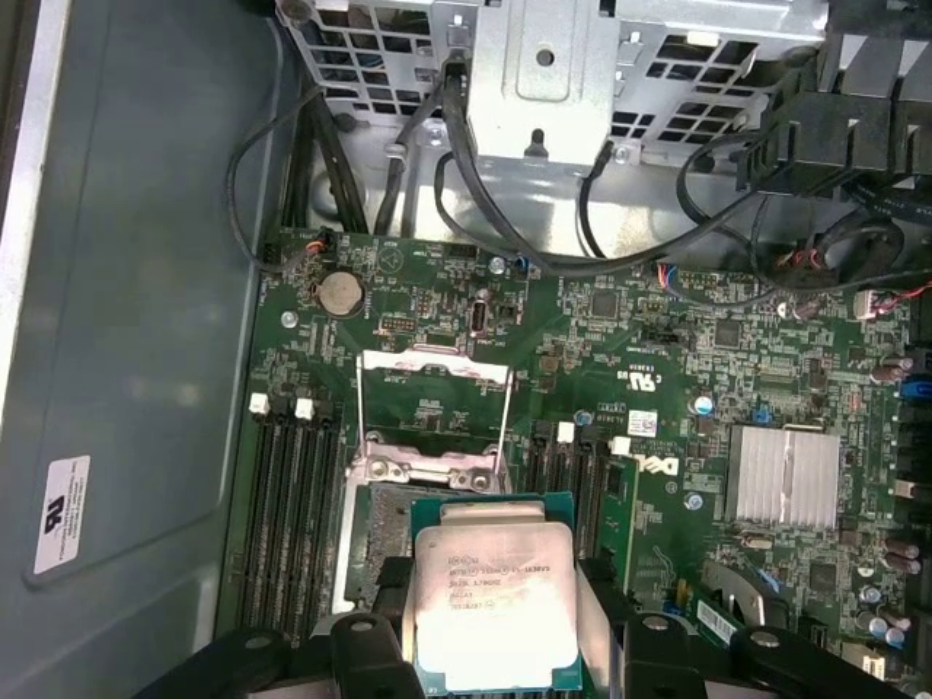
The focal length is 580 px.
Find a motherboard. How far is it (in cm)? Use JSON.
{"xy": [720, 443], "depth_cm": 26.4}
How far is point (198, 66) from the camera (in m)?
0.202
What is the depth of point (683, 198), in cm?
26.0
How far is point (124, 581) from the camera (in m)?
0.192
